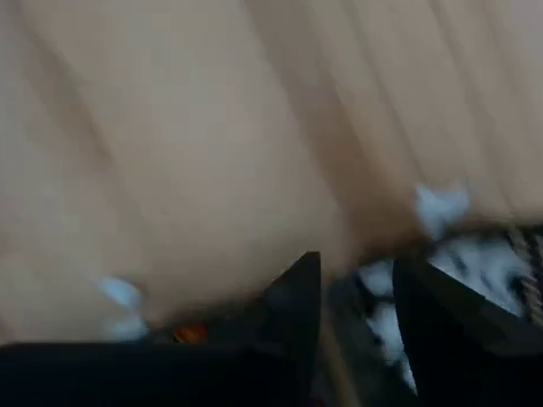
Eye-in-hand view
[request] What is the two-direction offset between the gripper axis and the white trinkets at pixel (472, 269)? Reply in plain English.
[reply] Aligning the claw with the white trinkets at pixel (472, 269) in gripper coordinates takes 7.3 cm right and 5.1 cm down.
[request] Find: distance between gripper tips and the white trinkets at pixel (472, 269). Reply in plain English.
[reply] Measured from the fingertips, the white trinkets at pixel (472, 269) are 12.1 cm away.
